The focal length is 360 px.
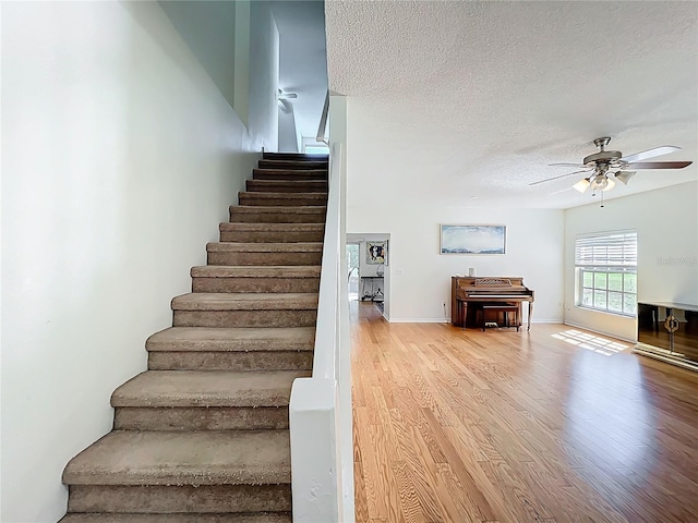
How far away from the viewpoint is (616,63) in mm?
1879

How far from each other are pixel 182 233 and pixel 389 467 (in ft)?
6.36

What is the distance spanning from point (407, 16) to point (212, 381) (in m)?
1.87

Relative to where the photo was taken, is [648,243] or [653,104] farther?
[648,243]

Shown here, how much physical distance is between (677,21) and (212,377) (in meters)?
2.63

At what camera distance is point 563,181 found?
4633 mm

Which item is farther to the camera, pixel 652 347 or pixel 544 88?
pixel 652 347

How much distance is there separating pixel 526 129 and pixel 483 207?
4.24 m

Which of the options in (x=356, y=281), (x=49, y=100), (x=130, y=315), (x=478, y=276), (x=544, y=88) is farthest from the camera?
(x=356, y=281)

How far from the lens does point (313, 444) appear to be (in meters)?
0.79

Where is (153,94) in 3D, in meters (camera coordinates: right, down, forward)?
(-1.03, -0.88, 1.87)

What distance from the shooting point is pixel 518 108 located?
2.48m

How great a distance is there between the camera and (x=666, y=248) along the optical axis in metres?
4.82

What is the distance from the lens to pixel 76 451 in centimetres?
134

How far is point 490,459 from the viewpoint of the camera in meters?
2.28

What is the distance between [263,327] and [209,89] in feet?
6.13

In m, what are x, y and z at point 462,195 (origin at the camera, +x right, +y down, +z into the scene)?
(1.84, -1.06, 5.76)

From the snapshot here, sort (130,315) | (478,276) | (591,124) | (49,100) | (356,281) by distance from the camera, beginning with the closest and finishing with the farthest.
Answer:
(49,100) → (130,315) → (591,124) → (478,276) → (356,281)

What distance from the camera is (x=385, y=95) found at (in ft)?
7.69

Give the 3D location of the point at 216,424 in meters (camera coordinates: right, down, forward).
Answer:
(-0.57, 0.70, 1.53)

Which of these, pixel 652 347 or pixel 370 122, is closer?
pixel 370 122

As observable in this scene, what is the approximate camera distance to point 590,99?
7.54 feet

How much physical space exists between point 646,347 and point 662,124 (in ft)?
11.1
